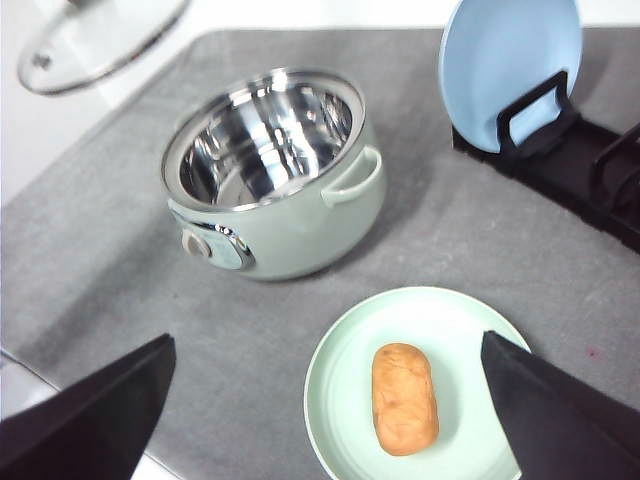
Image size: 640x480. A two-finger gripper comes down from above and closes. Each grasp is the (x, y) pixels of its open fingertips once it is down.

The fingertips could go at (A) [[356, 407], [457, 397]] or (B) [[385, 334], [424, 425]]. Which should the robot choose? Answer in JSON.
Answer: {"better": "A", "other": "finger_hits_object"}

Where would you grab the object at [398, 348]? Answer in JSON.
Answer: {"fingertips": [[363, 403], [449, 396]]}

